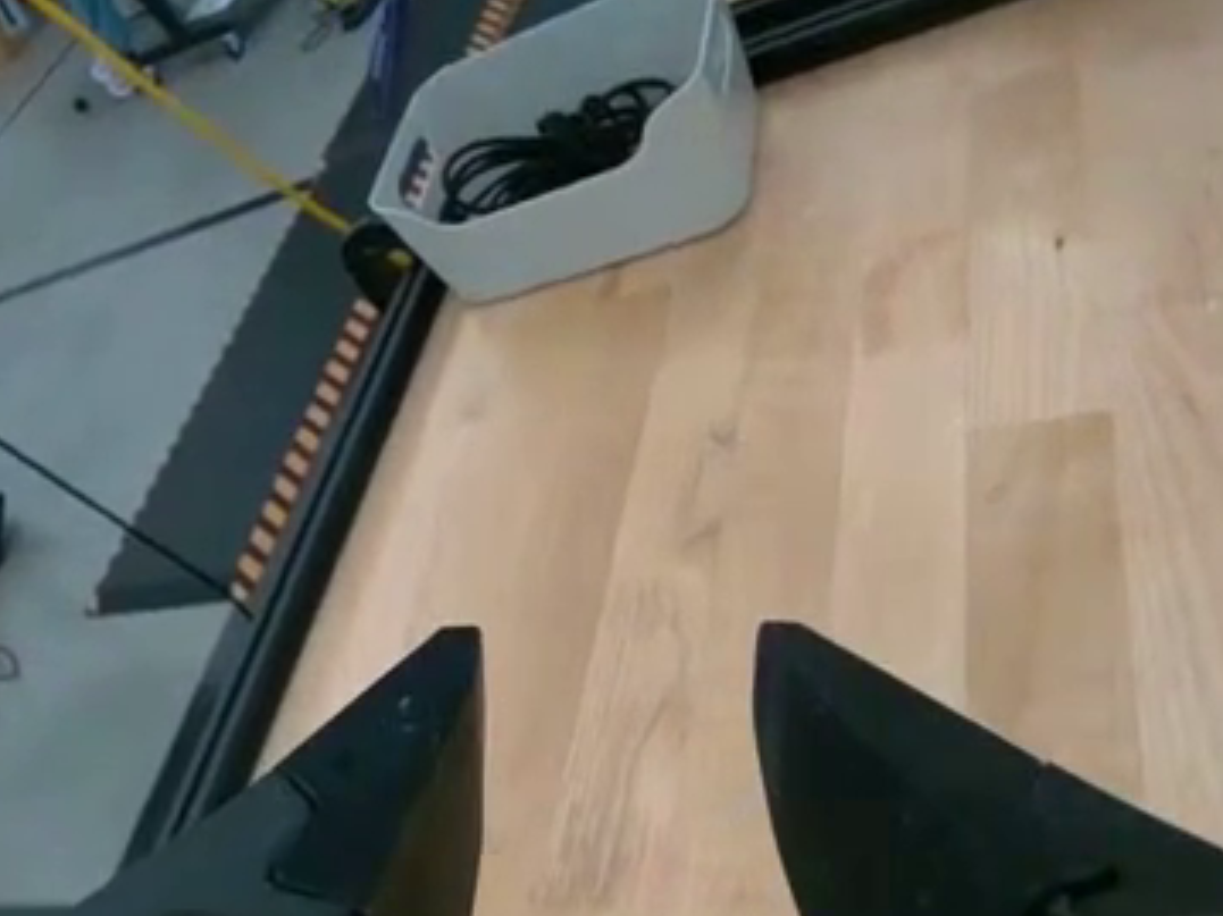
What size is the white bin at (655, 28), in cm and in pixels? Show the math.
Actual size ≈ 20.2 cm
Edges: (390, 224), (749, 76)
Size in pixels = √((749 − 390)² + (224 − 76)²) = 388 px
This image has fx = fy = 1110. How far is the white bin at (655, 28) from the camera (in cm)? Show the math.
Distance = focal length × actual size ÷ size in pixels = 1110 × 20.2 ÷ 388 = 57.8 cm
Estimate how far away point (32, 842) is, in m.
1.856
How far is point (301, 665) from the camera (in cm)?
51.4
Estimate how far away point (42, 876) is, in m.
1.793
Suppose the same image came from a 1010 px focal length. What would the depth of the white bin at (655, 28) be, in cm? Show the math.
Distance = focal length × actual size ÷ size in pixels = 1010 × 20.2 ÷ 388 = 52.6 cm
